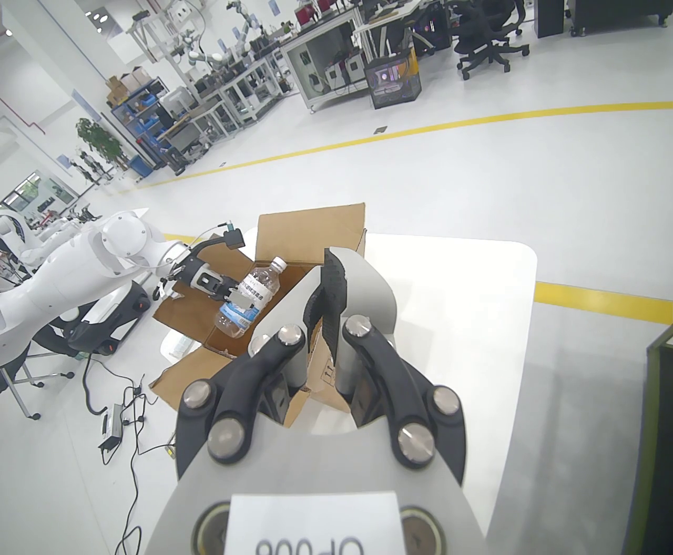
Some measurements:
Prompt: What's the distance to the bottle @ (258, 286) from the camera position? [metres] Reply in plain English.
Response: The bottle @ (258, 286) sits 0.49 metres from the camera.

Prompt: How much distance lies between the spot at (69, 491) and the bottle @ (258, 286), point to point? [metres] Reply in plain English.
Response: The actual distance between the spot at (69, 491) and the bottle @ (258, 286) is close to 2.19 metres.

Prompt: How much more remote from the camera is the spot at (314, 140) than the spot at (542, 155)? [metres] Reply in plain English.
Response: The front-to-back separation from the spot at (542, 155) back to the spot at (314, 140) is 1.61 metres.

